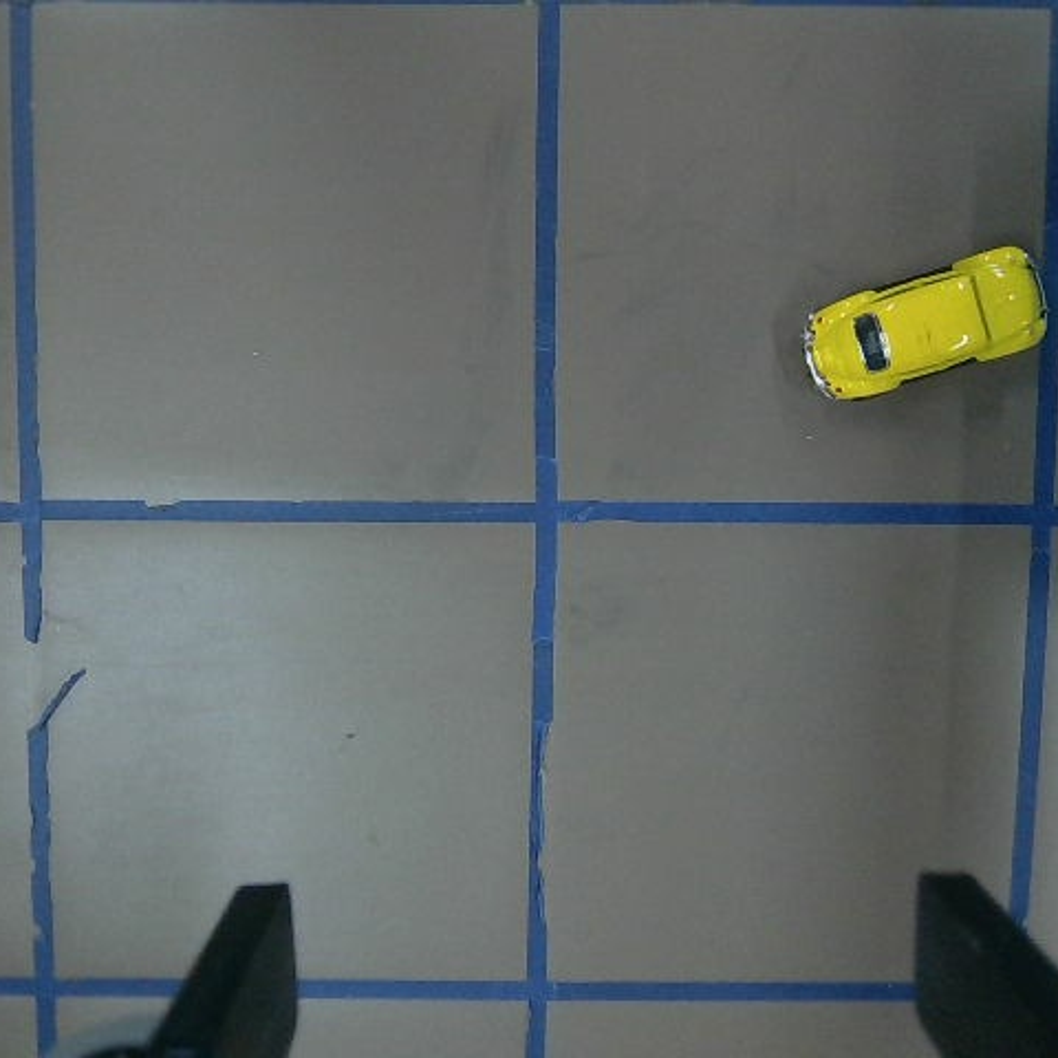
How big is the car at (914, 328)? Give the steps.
Actual span ≈ 10.8 cm
Opposite edges: (808, 361), (1042, 289)
Span in pixels = √((1042 − 808)² + (361 − 289)²) = 245 px
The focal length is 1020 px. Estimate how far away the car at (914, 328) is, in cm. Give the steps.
Depth = focal length × actual span ÷ span in pixels = 1020 × 10.8 ÷ 245 = 45.0 cm
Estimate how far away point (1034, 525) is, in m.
0.491
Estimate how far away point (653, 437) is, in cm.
48.6
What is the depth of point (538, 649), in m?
0.494
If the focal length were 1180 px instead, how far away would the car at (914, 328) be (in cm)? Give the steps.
Depth = focal length × actual span ÷ span in pixels = 1180 × 10.8 ÷ 245 = 52.0 cm
